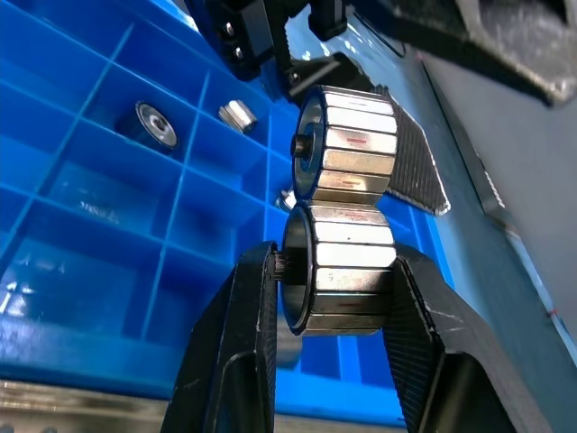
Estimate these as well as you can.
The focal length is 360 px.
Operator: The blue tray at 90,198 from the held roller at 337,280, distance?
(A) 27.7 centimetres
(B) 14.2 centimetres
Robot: B
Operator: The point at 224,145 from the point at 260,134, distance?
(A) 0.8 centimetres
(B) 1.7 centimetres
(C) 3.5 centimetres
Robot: C
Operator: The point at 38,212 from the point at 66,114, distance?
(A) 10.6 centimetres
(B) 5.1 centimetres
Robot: B
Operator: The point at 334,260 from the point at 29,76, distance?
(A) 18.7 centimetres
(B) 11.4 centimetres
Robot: A
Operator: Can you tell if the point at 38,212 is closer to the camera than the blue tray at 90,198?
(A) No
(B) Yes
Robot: B
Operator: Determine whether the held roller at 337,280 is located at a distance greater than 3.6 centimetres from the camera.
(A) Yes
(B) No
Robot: A
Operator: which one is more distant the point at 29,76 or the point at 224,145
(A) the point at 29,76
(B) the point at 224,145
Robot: B
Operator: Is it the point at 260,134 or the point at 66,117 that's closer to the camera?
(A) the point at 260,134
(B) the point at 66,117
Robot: B
